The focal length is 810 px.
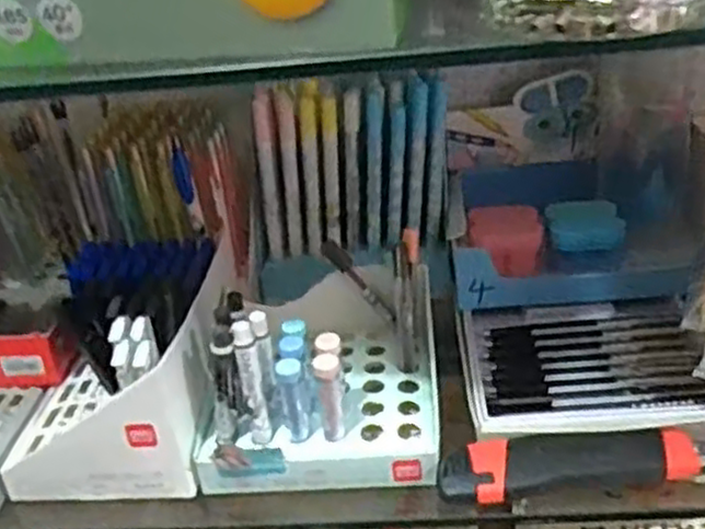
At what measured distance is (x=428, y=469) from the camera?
0.443m

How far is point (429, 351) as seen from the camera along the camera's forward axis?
0.507 meters

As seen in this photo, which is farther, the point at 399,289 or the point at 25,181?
the point at 25,181

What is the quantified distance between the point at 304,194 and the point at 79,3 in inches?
11.15

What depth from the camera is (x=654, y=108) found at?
2.010 ft

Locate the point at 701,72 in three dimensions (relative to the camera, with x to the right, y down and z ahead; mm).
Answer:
(263, -144, 606)

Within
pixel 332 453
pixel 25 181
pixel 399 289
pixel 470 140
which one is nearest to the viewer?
pixel 332 453

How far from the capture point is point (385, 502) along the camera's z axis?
45.8 centimetres

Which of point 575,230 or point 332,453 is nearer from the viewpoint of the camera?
point 332,453

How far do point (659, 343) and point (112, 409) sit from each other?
1.120 feet

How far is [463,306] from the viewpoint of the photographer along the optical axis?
57.0 cm

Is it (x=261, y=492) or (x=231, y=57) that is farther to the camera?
(x=261, y=492)

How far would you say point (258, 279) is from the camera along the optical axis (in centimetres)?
61.5

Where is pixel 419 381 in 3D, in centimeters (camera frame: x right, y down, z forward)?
(4.1, 7.1, 48.9)

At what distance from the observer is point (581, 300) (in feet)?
1.890

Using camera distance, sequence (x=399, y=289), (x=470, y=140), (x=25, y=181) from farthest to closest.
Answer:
(x=470, y=140)
(x=25, y=181)
(x=399, y=289)

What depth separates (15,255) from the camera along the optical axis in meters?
0.607

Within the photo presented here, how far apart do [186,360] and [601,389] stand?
9.90 inches

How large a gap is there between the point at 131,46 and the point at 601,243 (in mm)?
357

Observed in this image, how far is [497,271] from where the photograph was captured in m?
0.562

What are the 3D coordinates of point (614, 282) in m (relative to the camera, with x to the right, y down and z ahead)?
(0.188, 0.013, 0.575)

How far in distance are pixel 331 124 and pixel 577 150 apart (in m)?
0.211

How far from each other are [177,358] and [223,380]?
1.08 inches
